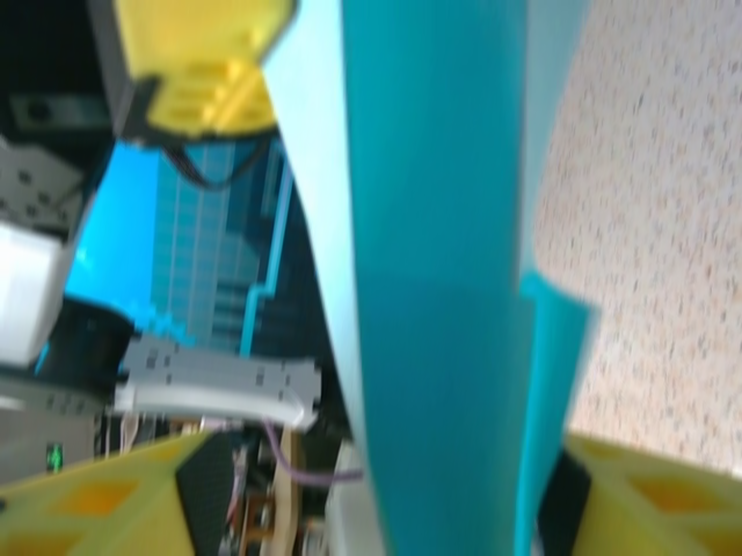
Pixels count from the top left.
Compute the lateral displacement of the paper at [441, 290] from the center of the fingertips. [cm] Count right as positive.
0.7
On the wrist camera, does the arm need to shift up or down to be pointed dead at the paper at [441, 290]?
up
